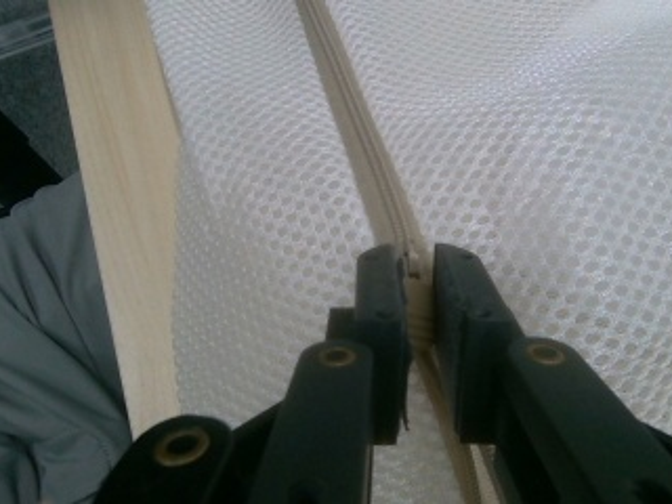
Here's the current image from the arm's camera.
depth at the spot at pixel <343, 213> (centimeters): 12
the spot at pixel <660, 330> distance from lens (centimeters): 9
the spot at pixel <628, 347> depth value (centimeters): 9
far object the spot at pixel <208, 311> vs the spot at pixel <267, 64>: spot at pixel <267, 64>
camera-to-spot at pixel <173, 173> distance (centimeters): 18
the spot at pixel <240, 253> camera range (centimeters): 12
